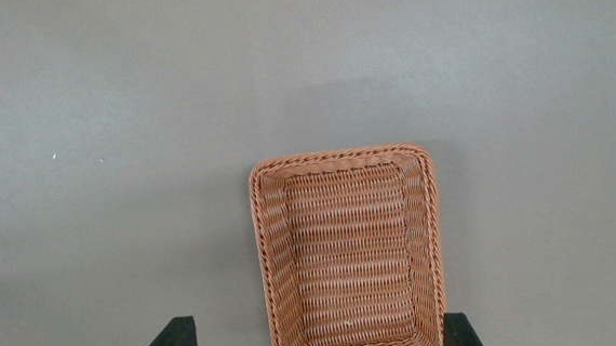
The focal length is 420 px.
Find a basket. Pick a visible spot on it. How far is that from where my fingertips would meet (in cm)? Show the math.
Where the fingertips would meet: at (321, 321), depth ≈ 16.4 cm
Basket: at (347, 231), depth ≈ 61.0 cm
Forward = object depth − fingertip depth = 61.0 − 16.4 = 44.6 cm
Right of the fingertips ≈ 0.9 cm
Down from the fingertips ≈ 3.1 cm
Distance = √(forward² + right² + down²) = √(44.6² + 0.9² + 3.1²) = 44.7 cm
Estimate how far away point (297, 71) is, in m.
0.584
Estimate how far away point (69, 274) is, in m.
0.635
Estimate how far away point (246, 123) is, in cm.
59.7
